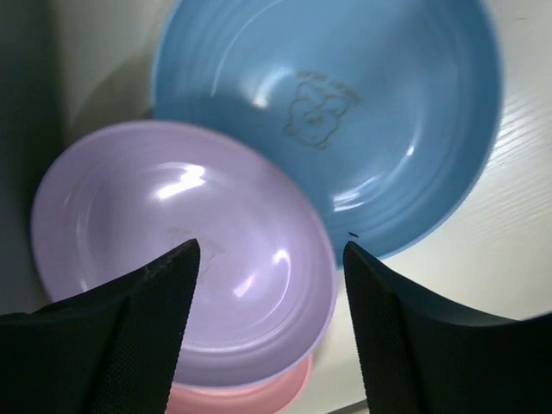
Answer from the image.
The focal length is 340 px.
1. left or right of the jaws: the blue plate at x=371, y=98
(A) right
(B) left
A
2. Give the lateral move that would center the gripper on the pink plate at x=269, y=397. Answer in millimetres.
left: 7 mm
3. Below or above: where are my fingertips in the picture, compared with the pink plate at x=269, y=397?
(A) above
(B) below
A
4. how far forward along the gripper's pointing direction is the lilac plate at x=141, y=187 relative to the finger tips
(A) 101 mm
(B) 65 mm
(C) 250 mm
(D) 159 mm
B
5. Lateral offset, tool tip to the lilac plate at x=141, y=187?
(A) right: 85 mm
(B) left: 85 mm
B
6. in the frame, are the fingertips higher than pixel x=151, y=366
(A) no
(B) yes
B
